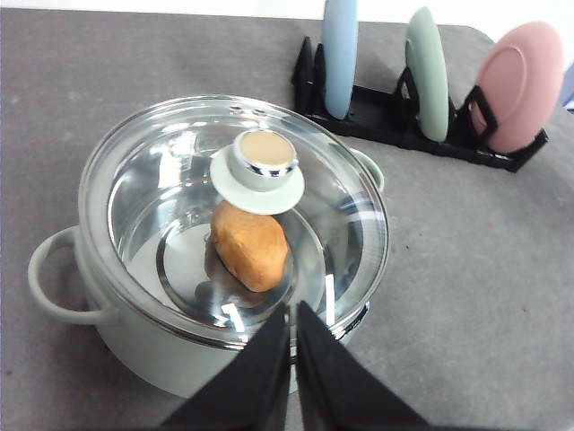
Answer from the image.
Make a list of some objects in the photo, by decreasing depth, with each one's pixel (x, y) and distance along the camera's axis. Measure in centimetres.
1. black plate rack: [373, 115], 69.5 cm
2. pink plate: [520, 77], 61.0 cm
3. green plate: [424, 57], 55.6 cm
4. blue plate: [340, 25], 49.0 cm
5. glass pot lid: [148, 197], 36.8 cm
6. orange bread roll: [254, 248], 34.9 cm

